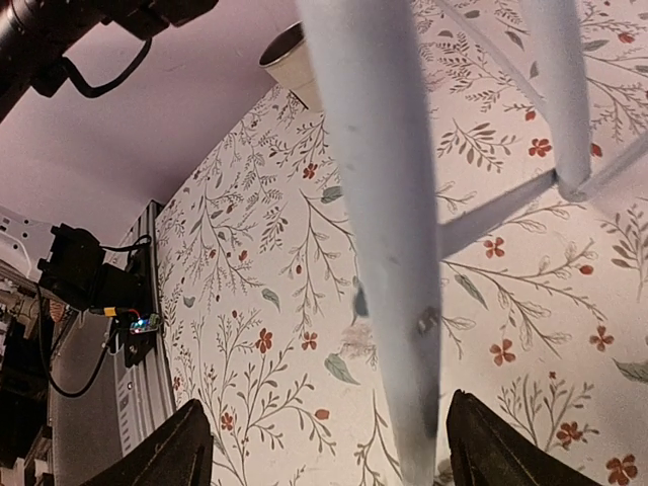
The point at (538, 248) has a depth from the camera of 7 inches.
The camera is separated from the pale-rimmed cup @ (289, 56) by 12 inches.
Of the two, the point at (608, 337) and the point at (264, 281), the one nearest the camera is the point at (608, 337).
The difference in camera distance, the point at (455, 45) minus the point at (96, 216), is -10 inches.
